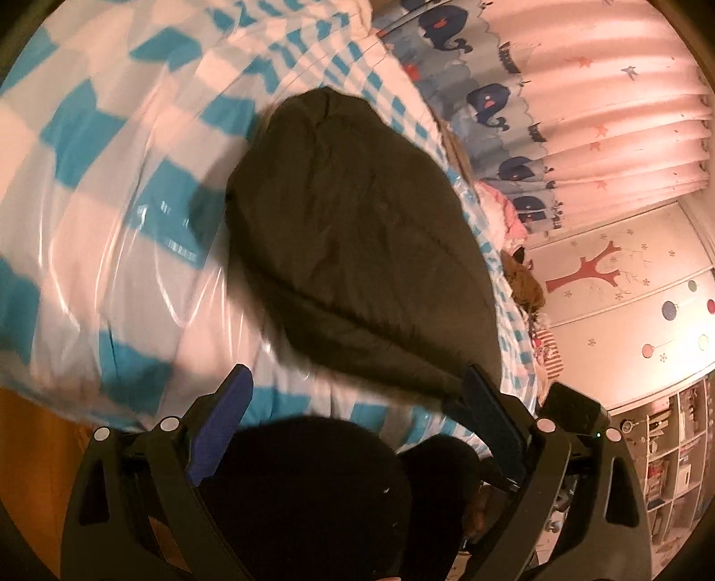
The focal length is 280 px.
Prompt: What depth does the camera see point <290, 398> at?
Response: Around 17.8 cm.

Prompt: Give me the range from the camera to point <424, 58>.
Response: That's 81.3 cm.

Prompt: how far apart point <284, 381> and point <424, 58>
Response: Just about 124.3 cm.

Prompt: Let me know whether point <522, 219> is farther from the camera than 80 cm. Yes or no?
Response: Yes

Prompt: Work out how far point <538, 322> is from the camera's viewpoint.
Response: I'd estimate 150.3 cm.

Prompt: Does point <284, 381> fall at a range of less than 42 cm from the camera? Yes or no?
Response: Yes

